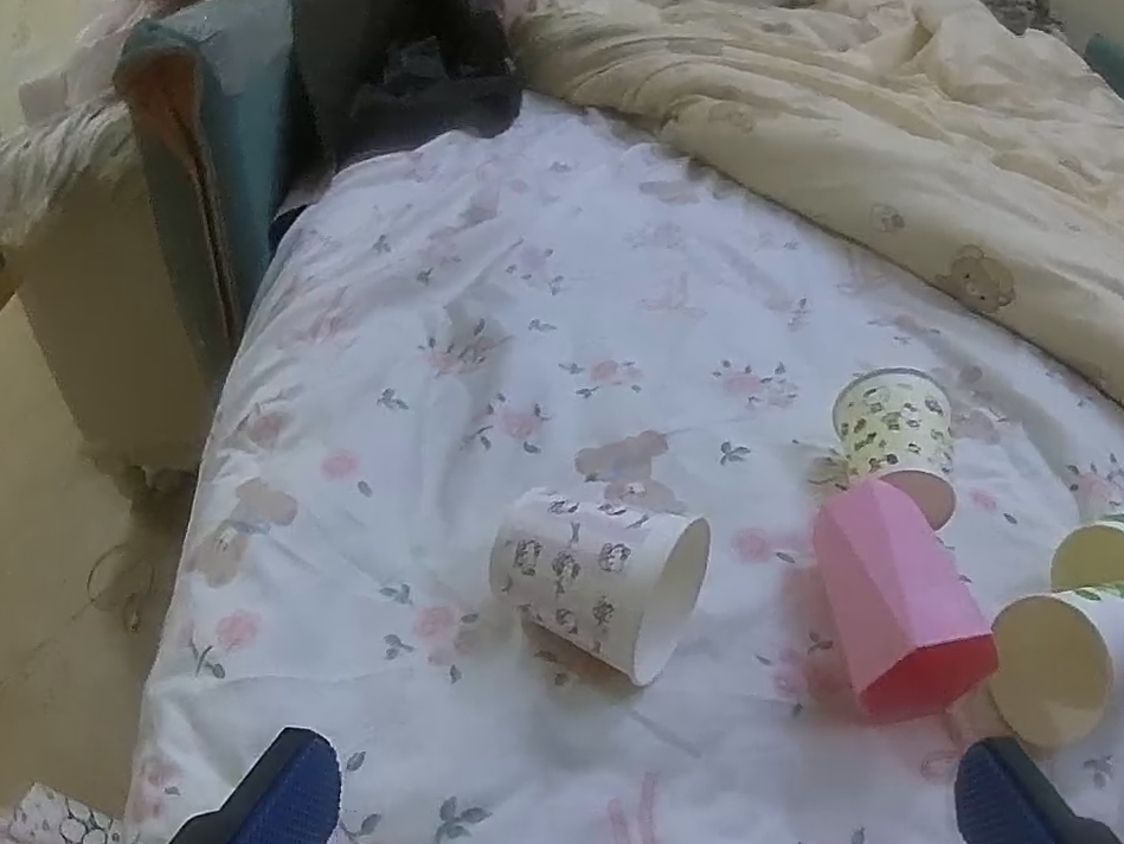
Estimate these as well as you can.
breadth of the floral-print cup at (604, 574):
6cm
